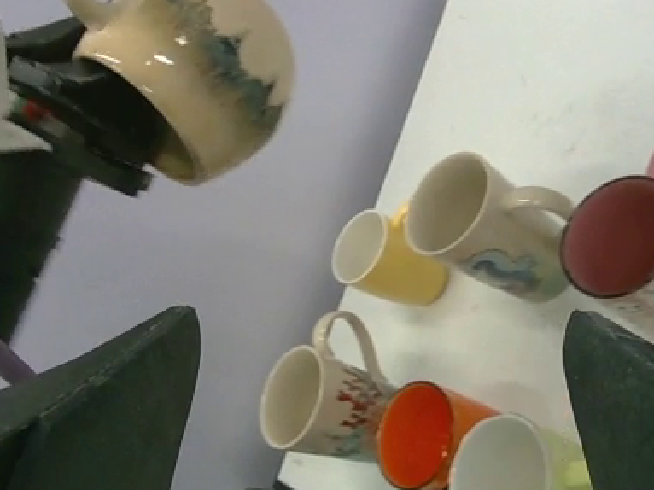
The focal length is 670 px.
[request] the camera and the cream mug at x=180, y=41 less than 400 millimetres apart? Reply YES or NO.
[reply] YES
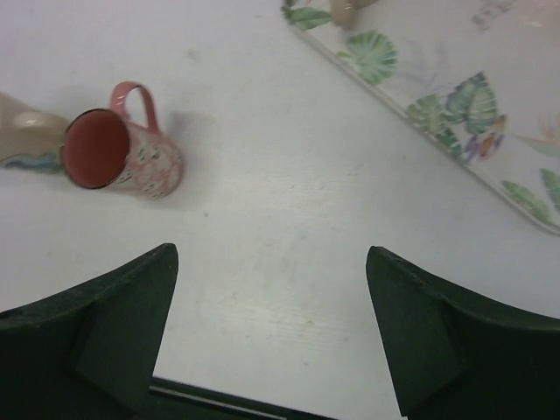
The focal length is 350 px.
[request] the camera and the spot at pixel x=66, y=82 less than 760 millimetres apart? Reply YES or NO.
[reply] YES
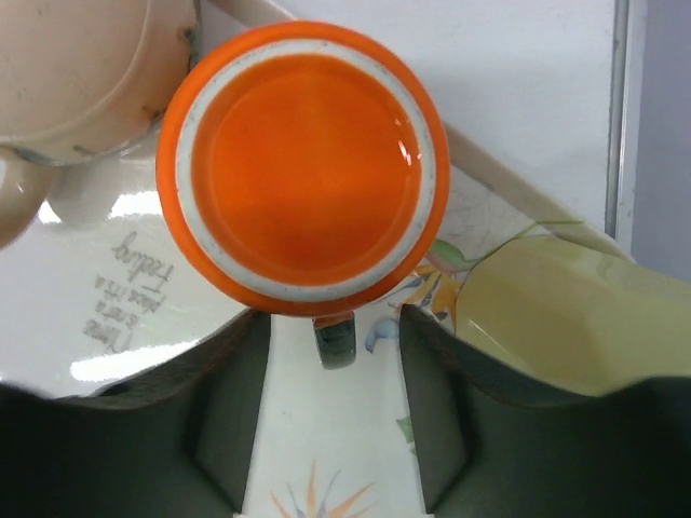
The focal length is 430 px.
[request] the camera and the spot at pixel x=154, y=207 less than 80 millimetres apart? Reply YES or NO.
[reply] NO
